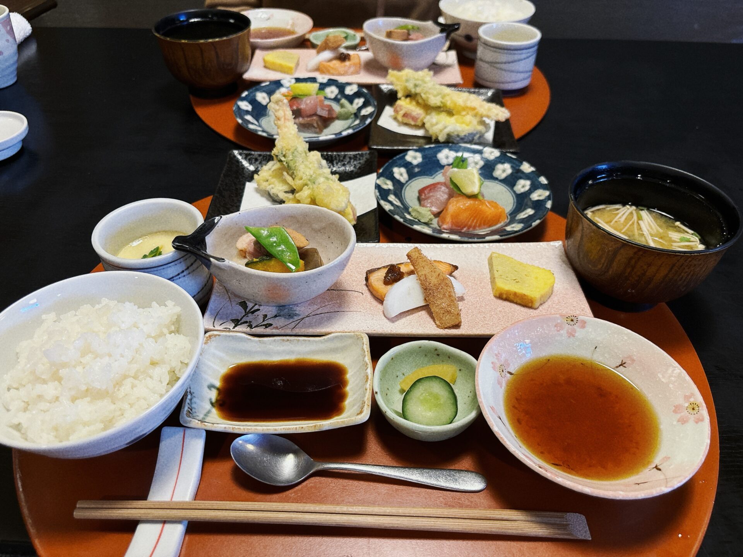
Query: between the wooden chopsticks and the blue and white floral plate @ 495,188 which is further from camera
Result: blue and white floral plate
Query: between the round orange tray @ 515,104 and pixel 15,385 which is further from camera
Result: round orange tray @ 515,104
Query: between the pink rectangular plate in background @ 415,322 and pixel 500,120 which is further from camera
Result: pixel 500,120
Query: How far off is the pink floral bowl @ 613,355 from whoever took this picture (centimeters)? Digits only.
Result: 33.4
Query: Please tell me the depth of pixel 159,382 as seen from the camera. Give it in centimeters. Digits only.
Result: 29.6
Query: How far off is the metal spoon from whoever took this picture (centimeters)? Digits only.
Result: 30.0
